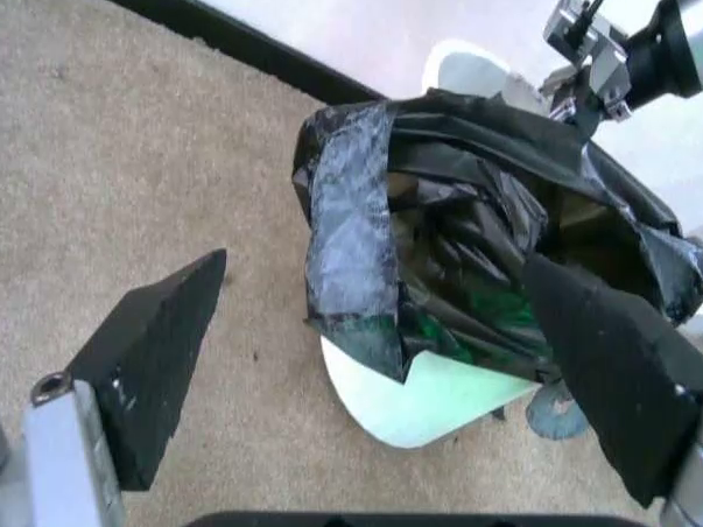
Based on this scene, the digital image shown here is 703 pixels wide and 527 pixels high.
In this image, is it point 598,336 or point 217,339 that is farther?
point 217,339

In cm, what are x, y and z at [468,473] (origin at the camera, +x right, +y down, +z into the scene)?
(14.9, 20.1, 48.1)

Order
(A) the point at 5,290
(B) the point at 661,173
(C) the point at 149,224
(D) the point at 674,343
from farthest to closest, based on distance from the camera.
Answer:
(B) the point at 661,173, (C) the point at 149,224, (A) the point at 5,290, (D) the point at 674,343

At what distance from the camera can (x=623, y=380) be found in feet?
0.285

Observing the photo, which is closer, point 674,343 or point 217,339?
point 674,343

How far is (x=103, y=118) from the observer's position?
1.560ft

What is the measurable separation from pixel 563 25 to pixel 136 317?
379 mm

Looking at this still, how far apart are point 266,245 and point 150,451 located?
0.431m

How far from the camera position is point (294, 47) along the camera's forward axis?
1.997ft

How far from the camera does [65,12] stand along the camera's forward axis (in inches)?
20.23

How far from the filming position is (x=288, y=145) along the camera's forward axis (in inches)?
23.40

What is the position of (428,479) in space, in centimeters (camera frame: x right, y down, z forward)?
(9.2, 19.5, 45.3)

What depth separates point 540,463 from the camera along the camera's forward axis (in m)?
0.541

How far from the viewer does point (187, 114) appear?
0.534m

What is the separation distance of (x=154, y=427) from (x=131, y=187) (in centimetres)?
44.8

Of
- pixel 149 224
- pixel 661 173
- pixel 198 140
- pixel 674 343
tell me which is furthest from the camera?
pixel 661 173

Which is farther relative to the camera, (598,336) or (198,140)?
(198,140)

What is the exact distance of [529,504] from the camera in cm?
50.6

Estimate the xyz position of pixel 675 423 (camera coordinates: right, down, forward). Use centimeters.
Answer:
(6.4, 2.4, 7.5)

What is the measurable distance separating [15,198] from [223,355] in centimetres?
25.2

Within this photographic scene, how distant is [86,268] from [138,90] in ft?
0.747

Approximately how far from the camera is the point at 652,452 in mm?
80

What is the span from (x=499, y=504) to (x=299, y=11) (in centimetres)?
59.2
